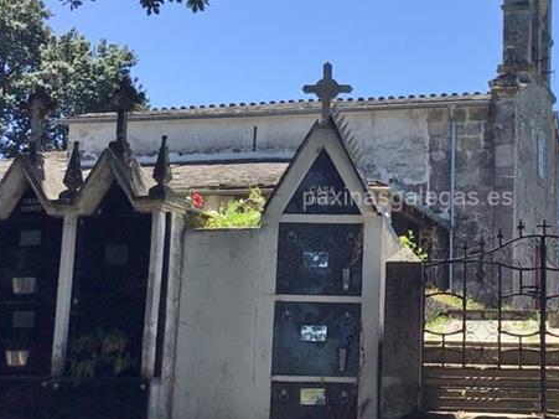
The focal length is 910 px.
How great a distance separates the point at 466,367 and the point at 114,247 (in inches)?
152

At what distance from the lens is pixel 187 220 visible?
9657 mm

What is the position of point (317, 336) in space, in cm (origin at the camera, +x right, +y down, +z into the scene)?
(39, 126, 911)

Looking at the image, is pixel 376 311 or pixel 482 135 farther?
pixel 482 135

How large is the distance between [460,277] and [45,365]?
13.2 meters

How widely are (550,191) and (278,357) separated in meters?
20.7

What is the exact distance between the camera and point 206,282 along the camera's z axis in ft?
31.0

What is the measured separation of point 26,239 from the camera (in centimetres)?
1002

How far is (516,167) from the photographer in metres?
22.3

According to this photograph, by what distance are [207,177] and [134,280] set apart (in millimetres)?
9794

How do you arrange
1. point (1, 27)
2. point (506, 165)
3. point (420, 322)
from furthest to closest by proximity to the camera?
point (1, 27) → point (506, 165) → point (420, 322)

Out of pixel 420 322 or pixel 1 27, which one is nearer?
pixel 420 322

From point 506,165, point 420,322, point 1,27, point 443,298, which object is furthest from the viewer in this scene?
point 1,27

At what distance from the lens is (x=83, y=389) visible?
9.27m

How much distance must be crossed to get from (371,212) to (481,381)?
2.12 metres

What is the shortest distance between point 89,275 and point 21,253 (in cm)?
88

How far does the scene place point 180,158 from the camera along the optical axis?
80.1 ft

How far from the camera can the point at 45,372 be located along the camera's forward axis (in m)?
9.60

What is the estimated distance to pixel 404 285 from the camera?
899cm

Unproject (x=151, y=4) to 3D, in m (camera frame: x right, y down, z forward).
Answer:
(-1.28, -2.10, 9.59)

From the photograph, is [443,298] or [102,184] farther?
[443,298]

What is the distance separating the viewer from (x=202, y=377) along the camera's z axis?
9239mm

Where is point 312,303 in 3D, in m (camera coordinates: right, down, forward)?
(0.34, 0.93, 9.19)
